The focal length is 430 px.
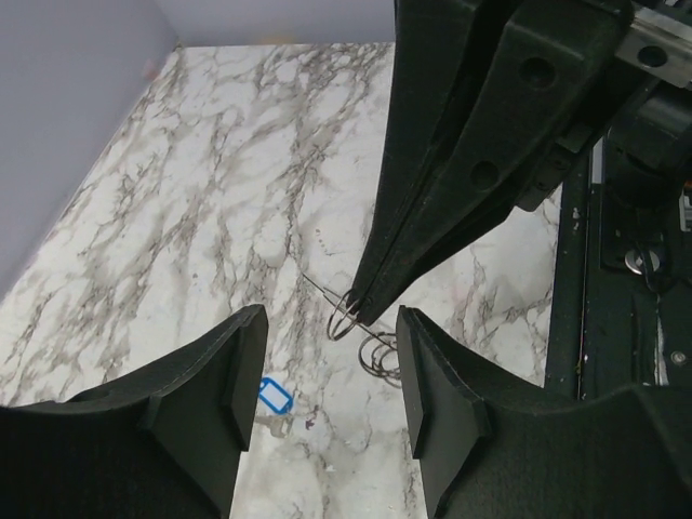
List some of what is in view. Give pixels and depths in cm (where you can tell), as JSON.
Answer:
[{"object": "ring", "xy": [345, 317]}, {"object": "small blue tag", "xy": [275, 396], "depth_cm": 43.8}]

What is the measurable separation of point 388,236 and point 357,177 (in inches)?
16.60

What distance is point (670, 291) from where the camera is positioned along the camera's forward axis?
0.402 m

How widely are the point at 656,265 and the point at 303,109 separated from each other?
19.77 inches

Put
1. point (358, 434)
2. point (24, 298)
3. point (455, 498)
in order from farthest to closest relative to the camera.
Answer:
1. point (24, 298)
2. point (358, 434)
3. point (455, 498)

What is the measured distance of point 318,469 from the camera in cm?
39.7

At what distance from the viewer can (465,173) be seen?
12.6cm

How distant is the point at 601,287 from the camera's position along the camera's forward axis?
16.62 inches

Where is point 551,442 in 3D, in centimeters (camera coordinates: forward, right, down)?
(4.7, 2.3, 2.0)

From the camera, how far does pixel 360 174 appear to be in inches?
22.08

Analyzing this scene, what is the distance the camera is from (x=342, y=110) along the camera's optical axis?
628mm

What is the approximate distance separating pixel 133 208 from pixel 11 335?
23.2 cm

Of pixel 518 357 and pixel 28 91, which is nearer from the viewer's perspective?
pixel 518 357

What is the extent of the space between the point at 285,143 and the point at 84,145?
34.9 cm

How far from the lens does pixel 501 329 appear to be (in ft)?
1.389

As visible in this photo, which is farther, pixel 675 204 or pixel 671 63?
pixel 675 204

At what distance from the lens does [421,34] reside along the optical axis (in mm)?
107

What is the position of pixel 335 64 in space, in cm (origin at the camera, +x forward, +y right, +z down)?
(68.5, -2.3, -32.6)
